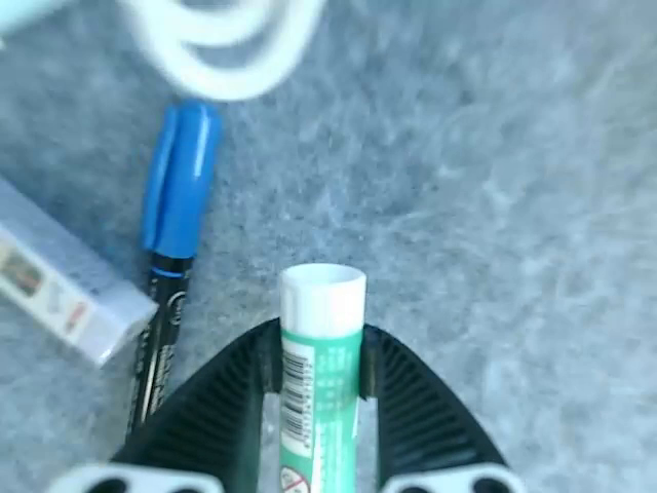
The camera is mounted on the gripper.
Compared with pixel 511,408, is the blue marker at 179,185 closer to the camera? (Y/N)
Y.
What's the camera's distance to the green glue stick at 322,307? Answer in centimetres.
10.8 cm.
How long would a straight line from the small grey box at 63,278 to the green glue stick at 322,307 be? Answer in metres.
0.064 m.
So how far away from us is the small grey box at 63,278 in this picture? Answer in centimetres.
11.3 cm.
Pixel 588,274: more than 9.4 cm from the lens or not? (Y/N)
Y.
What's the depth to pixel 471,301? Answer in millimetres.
143 mm.
